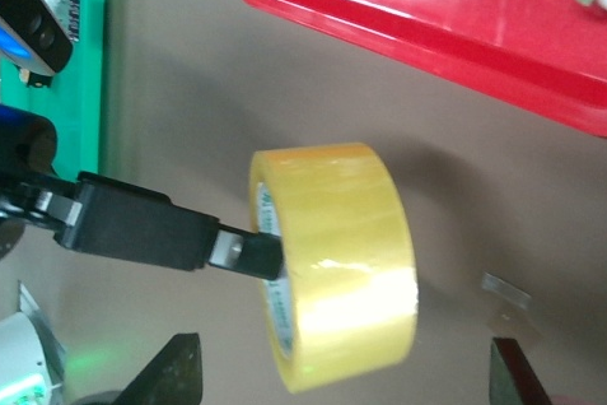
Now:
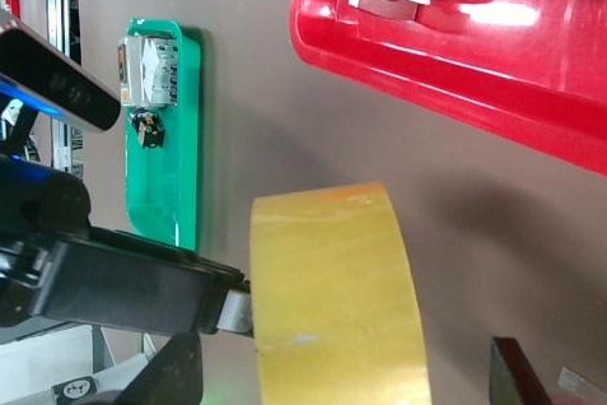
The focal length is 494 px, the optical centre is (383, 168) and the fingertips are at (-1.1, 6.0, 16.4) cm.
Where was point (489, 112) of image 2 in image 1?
[435, 58]
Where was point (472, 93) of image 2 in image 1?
[420, 42]
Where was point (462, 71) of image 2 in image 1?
[410, 23]
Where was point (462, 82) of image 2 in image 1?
[410, 32]
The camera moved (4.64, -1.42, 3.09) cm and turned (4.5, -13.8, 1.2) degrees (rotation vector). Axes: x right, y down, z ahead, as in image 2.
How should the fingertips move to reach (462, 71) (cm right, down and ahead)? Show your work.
Match in image 1: (410, 23)
Lens distortion: small
With the camera's turn undone = (410, 23) rotated by (-4.5, 13.8, -1.2) degrees = (529, 57)
Shift in x = 529 − 462 = 67 px
Pixels from centre = 529 − 383 = 146 px
Depth = (focal length × move right − pixels from centre × move ahead) ÷ shift = (494 × 4.64 − 146 × 3.09) ÷ 67 = (2292.16 − 451.14) ÷ 67 = 1841.02 ÷ 67 = 27.5 cm
Right of the camera = (x − centre x) × depth ÷ focal length = (462 − 383) × 27.5 ÷ 494 = 4.4 cm
Down from the camera = (y − centre y) × depth ÷ focal length = (71 − 168) × 27.5 ÷ 494 = -5.4 cm
From the fingertips = (right, down, depth) − fingertips = (4.4, -5.4, 27.5) − (-1.1, 6.0, 16.4) = (5.5, -11.4, 11.1) cm
Would the fingertips close on that exact spot? no
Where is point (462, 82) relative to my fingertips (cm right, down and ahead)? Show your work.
Match in image 1: (410, 32)
Lens distortion: small
With the camera's turn undone = (410, 32) rotated by (-4.5, 13.8, -1.2) degrees = (529, 66)
Shift in x = 529 − 462 = 67 px
Pixels from centre = 529 − 383 = 146 px
Depth = (focal length × move right − pixels from centre × move ahead) ÷ shift = (494 × 4.64 − 146 × 3.09) ÷ 67 = (2292.16 − 451.14) ÷ 67 = 1841.02 ÷ 67 = 27.5 cm
Right of the camera = (x − centre x) × depth ÷ focal length = (462 − 383) × 27.5 ÷ 494 = 4.4 cm
Down from the camera = (y − centre y) × depth ÷ focal length = (82 − 168) × 27.5 ÷ 494 = -4.8 cm
From the fingertips = (right, down, depth) − fingertips = (4.4, -4.8, 27.5) − (-1.1, 6.0, 16.4) = (5.5, -10.8, 11.1) cm
Would the fingertips close on that exact spot? no
